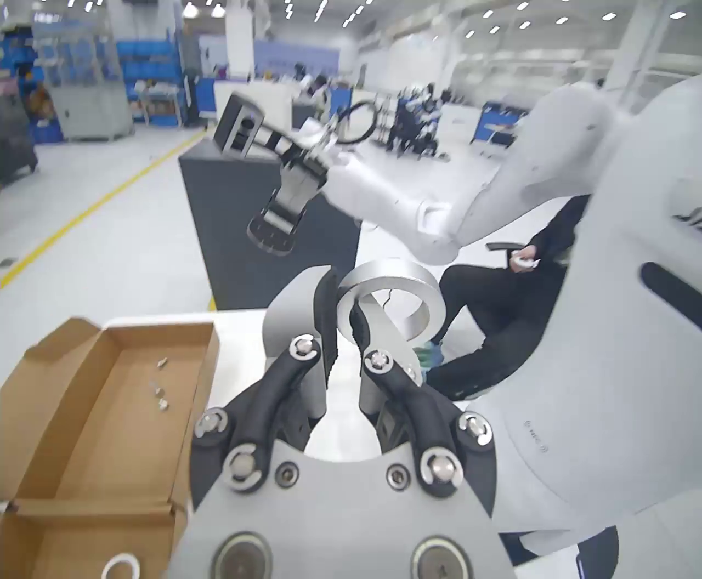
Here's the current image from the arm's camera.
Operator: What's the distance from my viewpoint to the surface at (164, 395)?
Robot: ~48 cm
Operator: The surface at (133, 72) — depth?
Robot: ~427 cm
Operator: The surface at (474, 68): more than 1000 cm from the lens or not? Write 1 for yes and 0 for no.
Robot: 0
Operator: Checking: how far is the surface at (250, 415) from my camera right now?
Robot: ~7 cm
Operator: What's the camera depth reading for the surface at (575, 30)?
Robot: ~423 cm
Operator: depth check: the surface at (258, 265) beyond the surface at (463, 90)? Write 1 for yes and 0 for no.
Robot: 0
